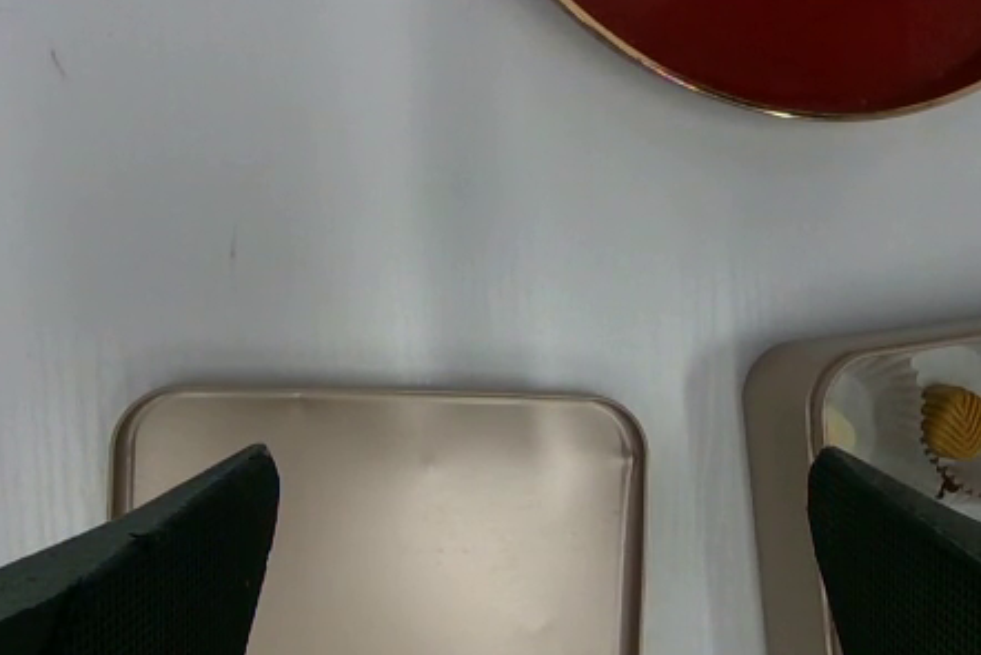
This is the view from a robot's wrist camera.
Suppose a camera move to centre the tan candy seen at (957, 418) is too small. Which side of centre will the tan candy seen at (957, 418) still be on, right or left? right
Drag the tan candy seen at (957, 418) horizontally toward the nearest side edge of the frame. Which of its sides is at the back, left or right? left
